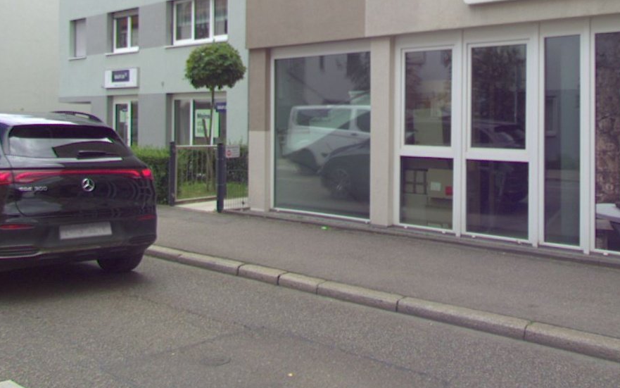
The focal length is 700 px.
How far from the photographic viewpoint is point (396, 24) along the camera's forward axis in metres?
8.93

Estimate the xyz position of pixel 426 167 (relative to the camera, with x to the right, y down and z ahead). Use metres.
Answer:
(1.55, -0.33, 9.18)

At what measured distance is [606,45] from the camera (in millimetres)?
7227

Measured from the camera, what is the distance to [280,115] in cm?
1132

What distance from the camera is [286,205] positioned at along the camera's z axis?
11.7m

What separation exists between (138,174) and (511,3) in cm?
457

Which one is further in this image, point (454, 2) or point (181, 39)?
point (181, 39)

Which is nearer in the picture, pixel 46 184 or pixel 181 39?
pixel 46 184

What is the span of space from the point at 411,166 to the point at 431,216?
71 cm

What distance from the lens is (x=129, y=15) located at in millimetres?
22305

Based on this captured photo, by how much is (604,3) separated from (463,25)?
1767mm

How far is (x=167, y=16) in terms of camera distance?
67.4ft

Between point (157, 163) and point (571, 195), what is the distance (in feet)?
14.6

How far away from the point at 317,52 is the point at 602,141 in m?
4.46

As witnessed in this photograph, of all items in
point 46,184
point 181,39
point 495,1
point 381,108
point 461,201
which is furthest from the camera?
point 181,39

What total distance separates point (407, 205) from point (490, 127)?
4.97 ft

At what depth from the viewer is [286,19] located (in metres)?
10.4

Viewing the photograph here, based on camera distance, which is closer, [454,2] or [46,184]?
[46,184]

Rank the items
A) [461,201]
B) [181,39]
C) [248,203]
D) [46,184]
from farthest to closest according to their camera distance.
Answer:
[181,39]
[248,203]
[461,201]
[46,184]

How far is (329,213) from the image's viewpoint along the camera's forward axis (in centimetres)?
1204

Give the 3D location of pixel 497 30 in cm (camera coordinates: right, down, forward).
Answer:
(225, -189, 814)

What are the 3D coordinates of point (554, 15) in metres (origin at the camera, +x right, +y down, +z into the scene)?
(2.70, -1.89, 7.40)

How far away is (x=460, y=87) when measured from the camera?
335 inches
